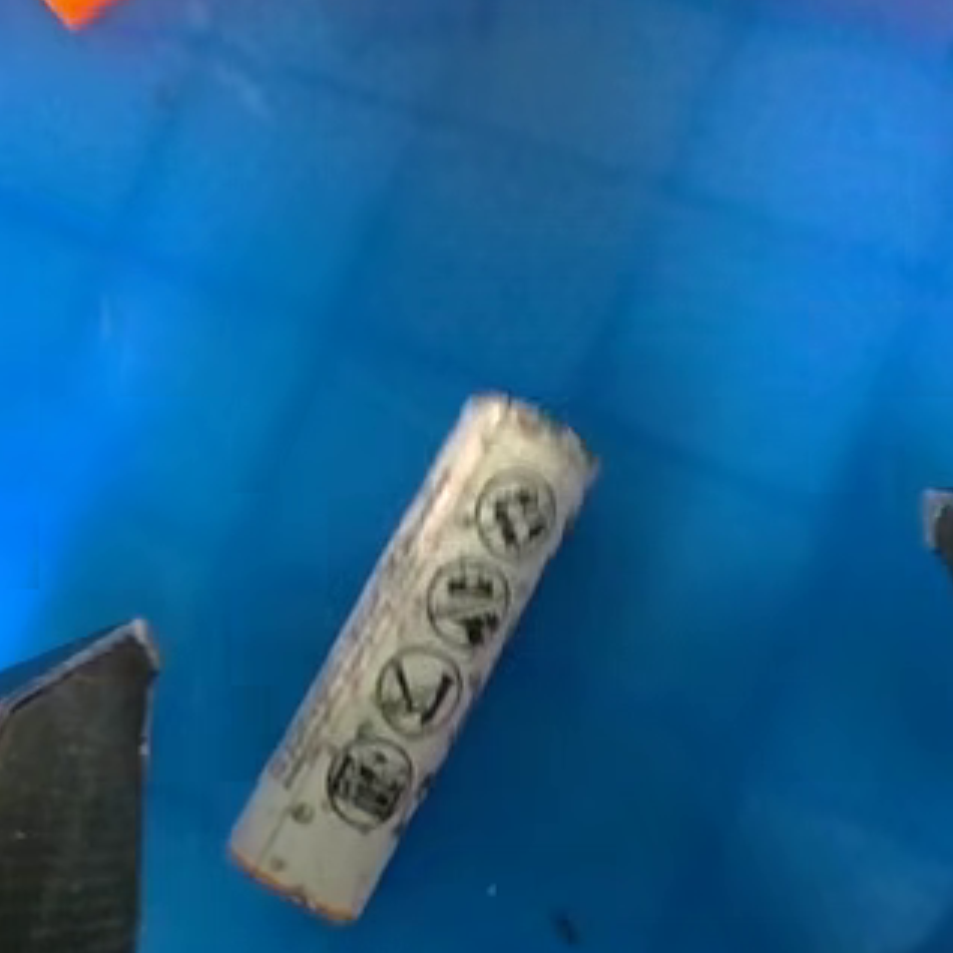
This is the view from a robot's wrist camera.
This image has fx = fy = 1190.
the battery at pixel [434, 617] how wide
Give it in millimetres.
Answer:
I'd put it at 14 mm.
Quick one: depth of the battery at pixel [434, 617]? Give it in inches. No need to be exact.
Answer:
It's 5 in away.
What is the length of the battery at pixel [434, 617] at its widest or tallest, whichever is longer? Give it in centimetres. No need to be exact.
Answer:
I'd say 5 cm.
